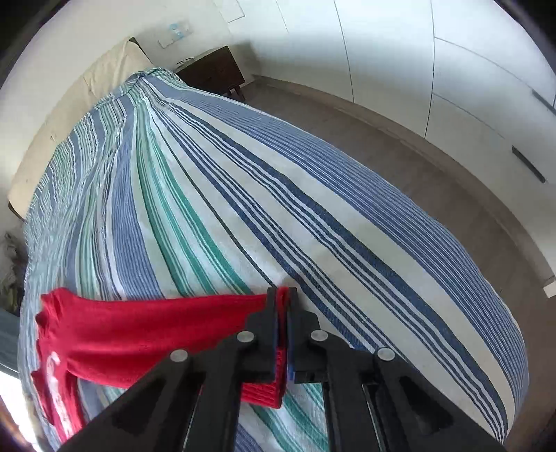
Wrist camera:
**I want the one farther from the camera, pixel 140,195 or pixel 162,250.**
pixel 140,195

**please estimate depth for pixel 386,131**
818 millimeters

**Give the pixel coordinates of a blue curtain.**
This image doesn't seem to have a blue curtain in it.

